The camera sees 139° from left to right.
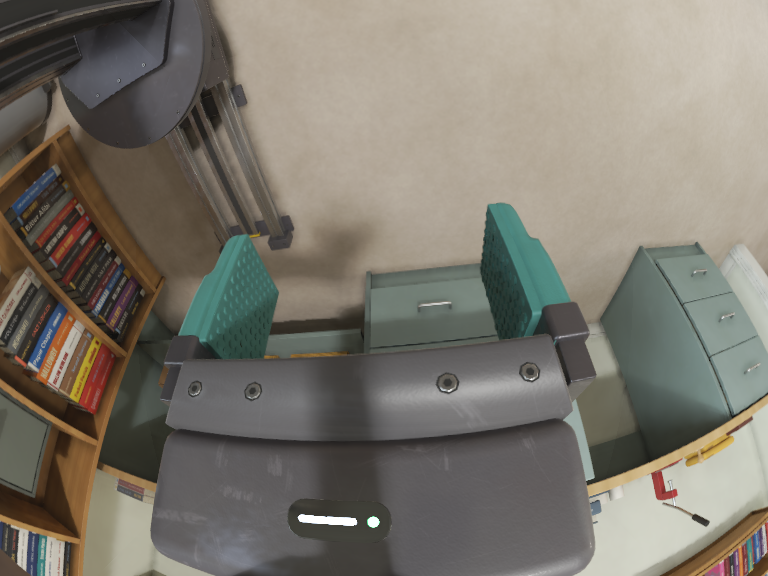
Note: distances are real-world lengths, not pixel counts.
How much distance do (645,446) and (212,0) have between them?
2.225 metres

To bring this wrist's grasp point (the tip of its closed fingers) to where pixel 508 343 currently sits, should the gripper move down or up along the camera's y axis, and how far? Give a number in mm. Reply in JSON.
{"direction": "down", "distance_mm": 27}

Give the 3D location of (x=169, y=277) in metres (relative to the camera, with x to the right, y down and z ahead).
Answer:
(-0.948, -0.046, 1.179)

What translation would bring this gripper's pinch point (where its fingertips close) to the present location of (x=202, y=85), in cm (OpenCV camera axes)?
(-35.4, -38.7, 33.6)

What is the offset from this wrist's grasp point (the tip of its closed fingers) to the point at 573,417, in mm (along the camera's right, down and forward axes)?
(324, 232, 304)

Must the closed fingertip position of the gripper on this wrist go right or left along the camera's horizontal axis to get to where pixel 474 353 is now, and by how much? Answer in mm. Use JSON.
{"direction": "right", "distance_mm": 25}

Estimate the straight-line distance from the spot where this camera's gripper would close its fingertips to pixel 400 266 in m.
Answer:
1.038

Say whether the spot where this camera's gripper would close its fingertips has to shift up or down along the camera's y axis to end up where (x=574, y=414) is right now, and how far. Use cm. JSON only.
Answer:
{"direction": "down", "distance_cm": 22.8}

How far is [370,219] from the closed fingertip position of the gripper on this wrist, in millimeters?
896

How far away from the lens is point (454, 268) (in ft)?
3.781

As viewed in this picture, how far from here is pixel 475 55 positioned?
2.000ft

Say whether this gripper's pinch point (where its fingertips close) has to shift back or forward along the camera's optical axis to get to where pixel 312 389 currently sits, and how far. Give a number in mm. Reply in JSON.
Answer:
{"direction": "back", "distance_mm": 66}

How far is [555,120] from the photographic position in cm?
72.2

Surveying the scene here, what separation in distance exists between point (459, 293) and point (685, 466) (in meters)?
1.507

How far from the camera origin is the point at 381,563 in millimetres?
39

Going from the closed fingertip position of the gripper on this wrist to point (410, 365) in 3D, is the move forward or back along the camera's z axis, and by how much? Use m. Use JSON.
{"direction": "back", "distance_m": 0.065}

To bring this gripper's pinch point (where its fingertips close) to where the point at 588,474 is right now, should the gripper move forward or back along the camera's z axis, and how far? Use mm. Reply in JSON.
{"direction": "forward", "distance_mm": 235}

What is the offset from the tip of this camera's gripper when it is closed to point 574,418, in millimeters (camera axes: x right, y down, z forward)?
(325, 234, 303)

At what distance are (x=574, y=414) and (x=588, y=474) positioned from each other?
10.8 cm

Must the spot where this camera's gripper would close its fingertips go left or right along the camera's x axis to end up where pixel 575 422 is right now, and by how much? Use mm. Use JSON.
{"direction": "right", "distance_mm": 325}
